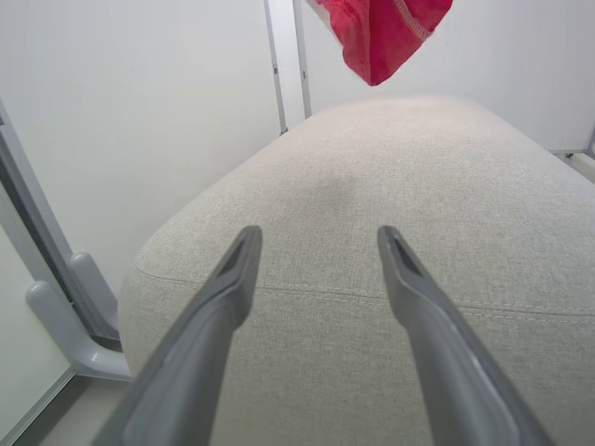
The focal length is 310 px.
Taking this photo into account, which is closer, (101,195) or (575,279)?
(575,279)

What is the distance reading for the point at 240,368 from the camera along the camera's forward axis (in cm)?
26.8

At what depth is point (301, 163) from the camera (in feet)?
1.379

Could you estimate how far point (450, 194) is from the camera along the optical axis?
285 millimetres

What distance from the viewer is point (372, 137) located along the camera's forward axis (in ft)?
1.561

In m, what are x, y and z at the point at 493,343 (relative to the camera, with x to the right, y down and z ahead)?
(0.134, 0.083, 0.194)

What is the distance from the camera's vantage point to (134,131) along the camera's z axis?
652 millimetres

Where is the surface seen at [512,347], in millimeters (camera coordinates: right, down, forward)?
(145, 84, 189)

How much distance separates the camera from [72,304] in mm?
552

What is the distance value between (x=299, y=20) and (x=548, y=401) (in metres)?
1.470

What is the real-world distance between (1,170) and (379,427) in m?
0.574

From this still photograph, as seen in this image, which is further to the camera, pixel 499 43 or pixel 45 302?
pixel 499 43

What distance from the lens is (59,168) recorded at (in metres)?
0.512

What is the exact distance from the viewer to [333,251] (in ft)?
0.851

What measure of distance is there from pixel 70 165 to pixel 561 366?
681 millimetres

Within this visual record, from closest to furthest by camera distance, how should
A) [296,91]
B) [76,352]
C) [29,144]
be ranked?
[29,144] < [76,352] < [296,91]

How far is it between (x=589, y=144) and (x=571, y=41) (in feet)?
1.377

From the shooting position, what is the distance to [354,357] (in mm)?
228

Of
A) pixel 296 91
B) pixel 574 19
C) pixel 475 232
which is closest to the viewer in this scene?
pixel 475 232

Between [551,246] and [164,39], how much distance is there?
0.837m

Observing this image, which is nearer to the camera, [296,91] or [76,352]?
[76,352]

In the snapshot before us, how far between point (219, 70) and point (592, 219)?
0.972m

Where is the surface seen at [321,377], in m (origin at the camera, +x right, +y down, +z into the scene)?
(0.020, 0.123, 0.242)
